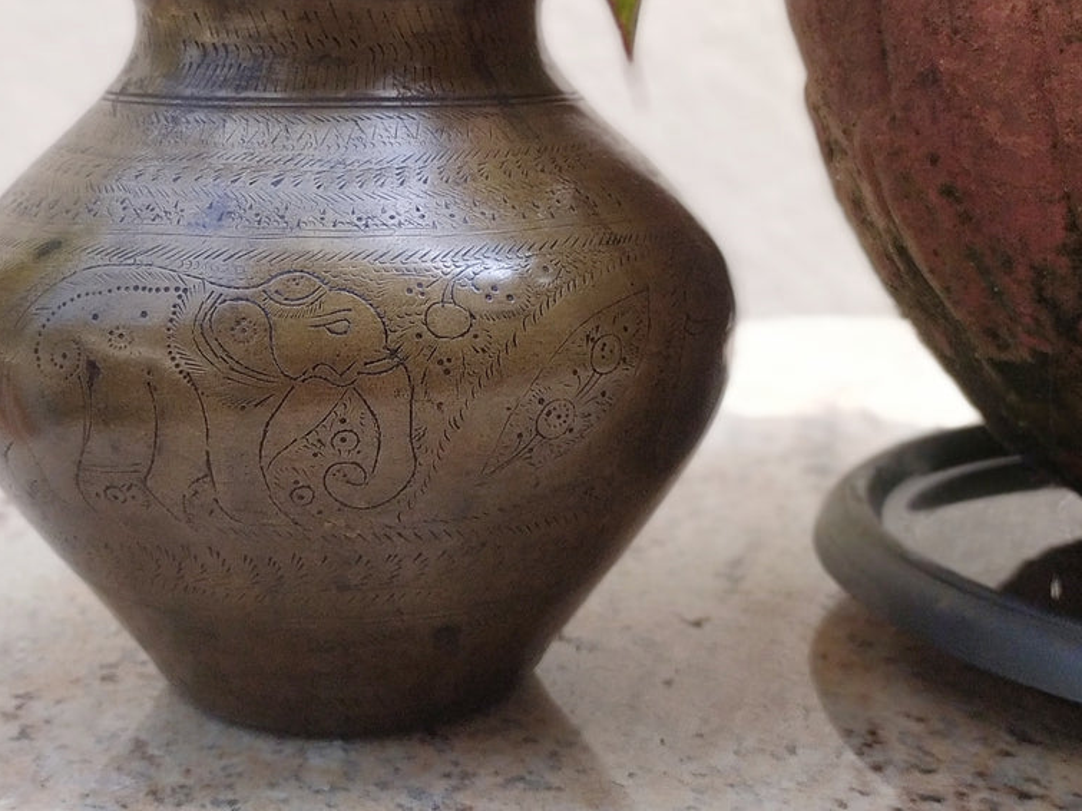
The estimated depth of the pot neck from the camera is 56.5 cm.
